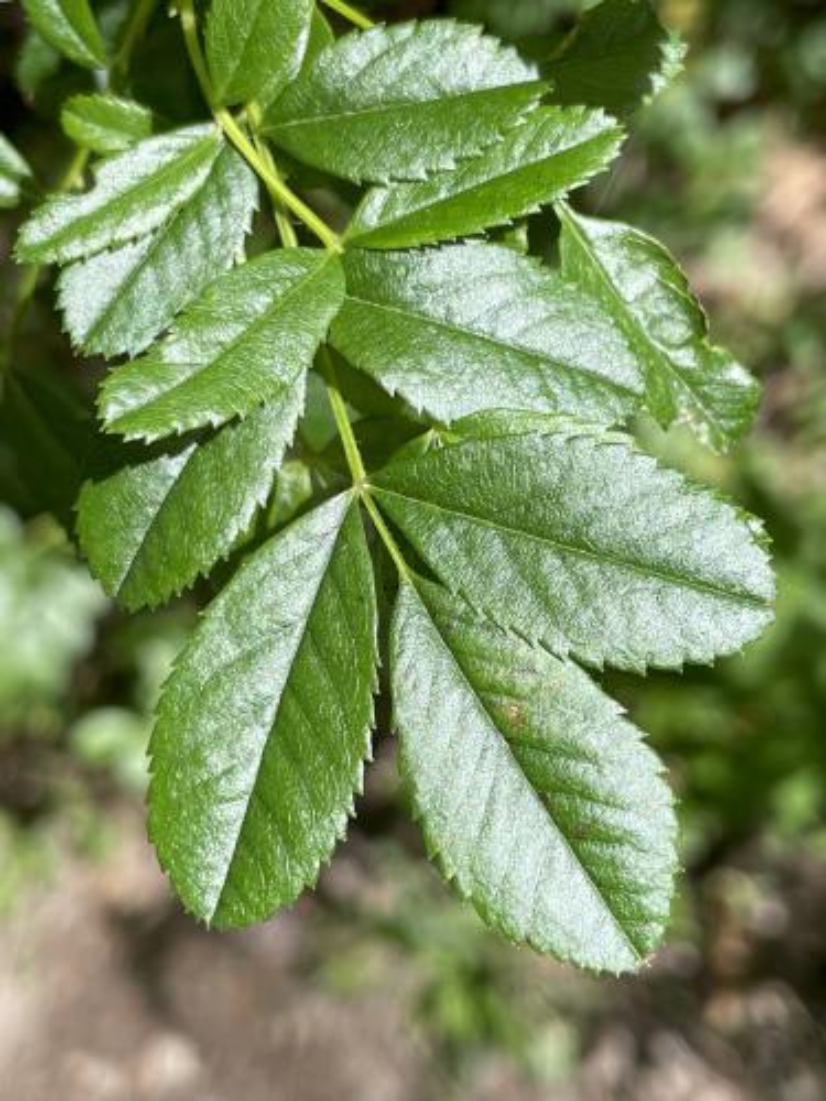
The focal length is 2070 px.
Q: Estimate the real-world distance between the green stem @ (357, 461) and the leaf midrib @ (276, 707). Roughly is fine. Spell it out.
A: two centimetres
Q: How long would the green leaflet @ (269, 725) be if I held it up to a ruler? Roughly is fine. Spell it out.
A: three centimetres
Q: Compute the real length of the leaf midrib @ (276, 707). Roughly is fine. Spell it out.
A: three centimetres
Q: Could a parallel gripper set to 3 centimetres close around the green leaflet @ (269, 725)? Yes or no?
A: yes
